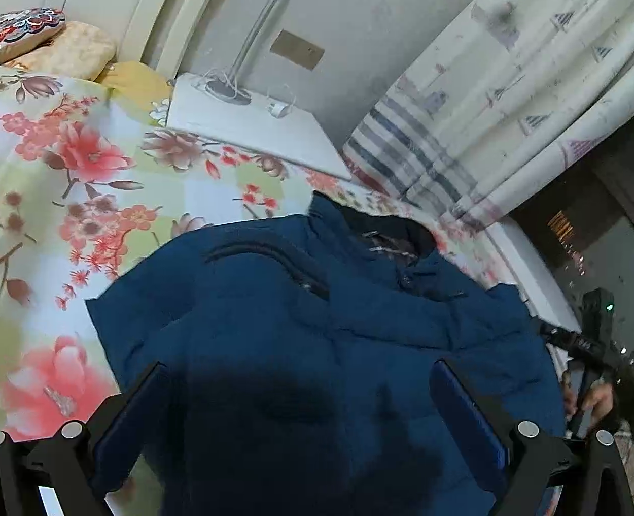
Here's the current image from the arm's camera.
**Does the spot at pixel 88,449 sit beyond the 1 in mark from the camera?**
yes

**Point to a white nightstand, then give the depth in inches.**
248,129, 29 in

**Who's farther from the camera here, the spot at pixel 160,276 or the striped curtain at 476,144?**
striped curtain at 476,144

